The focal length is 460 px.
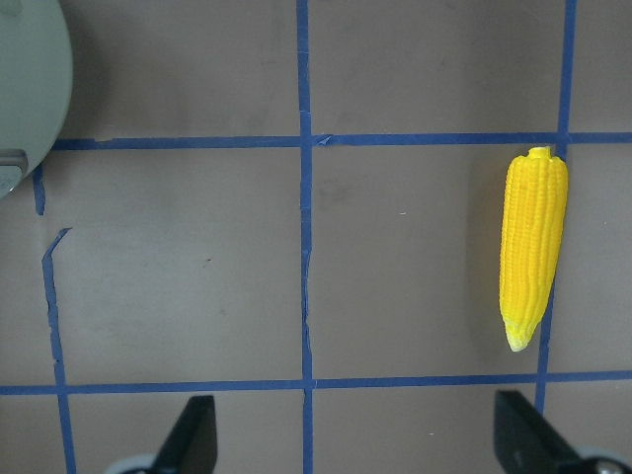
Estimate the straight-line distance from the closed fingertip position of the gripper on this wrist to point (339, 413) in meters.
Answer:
0.328

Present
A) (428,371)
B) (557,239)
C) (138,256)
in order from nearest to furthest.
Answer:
(557,239) → (138,256) → (428,371)

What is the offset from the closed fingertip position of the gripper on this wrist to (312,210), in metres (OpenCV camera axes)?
(-0.017, -0.084, 0.268)

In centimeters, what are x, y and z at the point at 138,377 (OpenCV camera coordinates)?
(-17.7, 13.8, 45.4)

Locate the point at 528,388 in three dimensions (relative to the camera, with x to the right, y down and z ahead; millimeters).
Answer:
(215, 153, 466)

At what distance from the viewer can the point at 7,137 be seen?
394 mm

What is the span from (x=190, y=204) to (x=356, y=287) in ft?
0.577

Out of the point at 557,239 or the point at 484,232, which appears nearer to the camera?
the point at 557,239

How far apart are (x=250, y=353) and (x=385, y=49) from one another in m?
0.311

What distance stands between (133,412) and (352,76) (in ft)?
1.274

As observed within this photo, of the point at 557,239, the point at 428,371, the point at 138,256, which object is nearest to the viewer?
the point at 557,239

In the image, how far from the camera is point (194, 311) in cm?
44.3

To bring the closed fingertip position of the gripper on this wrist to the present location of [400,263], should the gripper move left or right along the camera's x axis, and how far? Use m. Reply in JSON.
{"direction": "right", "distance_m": 0.067}

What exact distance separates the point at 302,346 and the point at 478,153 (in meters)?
0.248

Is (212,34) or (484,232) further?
(484,232)

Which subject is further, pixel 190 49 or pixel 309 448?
pixel 309 448

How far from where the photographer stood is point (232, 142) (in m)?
0.416

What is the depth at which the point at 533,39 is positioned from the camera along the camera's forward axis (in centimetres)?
40.6

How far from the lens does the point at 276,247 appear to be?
0.434m

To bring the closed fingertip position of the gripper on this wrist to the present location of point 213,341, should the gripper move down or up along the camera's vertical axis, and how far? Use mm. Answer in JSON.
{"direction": "down", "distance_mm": 43}

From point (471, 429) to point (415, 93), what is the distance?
13.40 inches

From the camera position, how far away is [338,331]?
45.0 centimetres

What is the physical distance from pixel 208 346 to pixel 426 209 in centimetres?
24.8

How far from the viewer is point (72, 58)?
378mm

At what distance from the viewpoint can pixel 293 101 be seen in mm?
411

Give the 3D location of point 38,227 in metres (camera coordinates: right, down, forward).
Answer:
(-0.260, -0.010, 0.426)

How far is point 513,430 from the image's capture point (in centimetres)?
13.1
